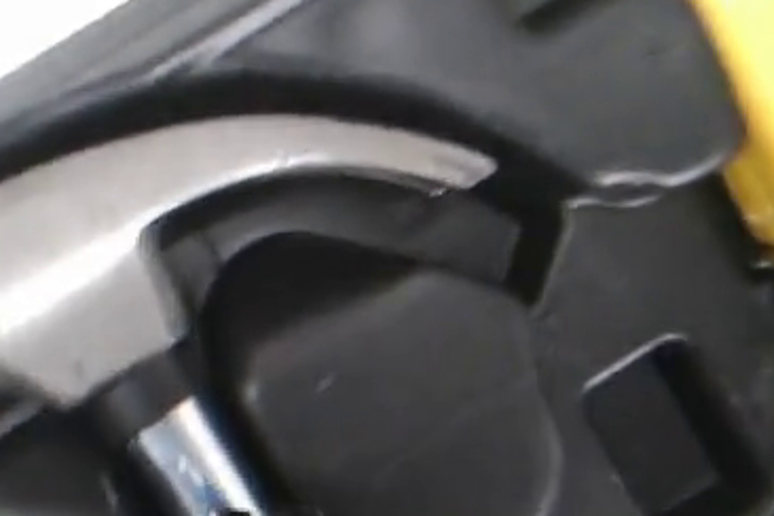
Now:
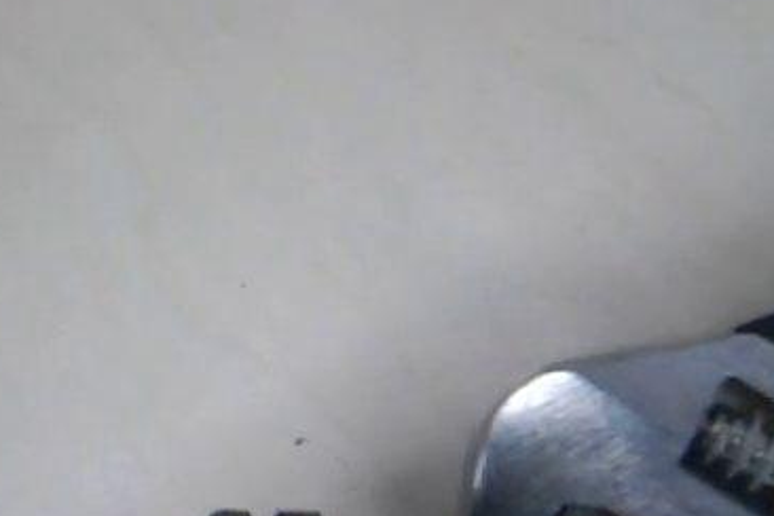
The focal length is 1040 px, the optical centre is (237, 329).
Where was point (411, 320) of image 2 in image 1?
out of view
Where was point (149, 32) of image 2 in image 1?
out of view
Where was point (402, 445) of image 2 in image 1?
out of view
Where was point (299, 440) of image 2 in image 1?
out of view
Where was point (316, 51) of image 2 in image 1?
out of view
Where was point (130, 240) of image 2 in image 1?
out of view
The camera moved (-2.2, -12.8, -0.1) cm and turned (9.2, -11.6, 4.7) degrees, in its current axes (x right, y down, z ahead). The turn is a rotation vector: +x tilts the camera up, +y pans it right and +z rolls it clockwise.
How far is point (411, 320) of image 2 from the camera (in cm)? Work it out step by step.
Match in image 1: out of view, so can't triangulate
Depth ≈ 16.7 cm
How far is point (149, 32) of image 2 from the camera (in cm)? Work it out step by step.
Match in image 1: out of view, so can't triangulate
Depth ≈ 18.0 cm
